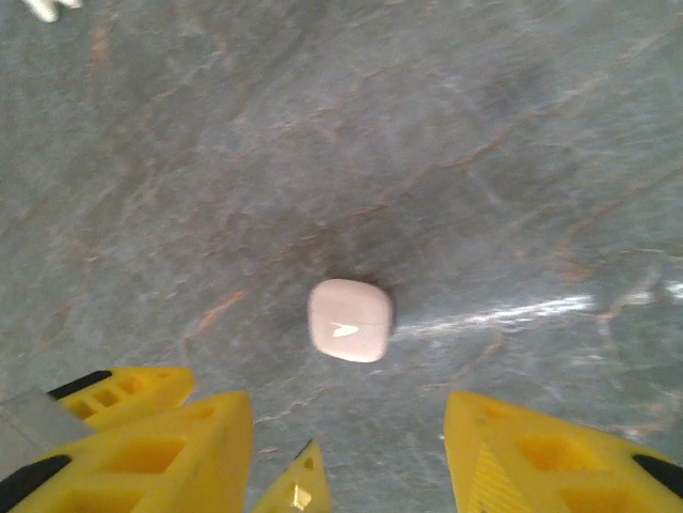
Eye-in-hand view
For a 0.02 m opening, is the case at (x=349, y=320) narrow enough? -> no
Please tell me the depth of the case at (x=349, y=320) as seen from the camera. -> 0.222 m
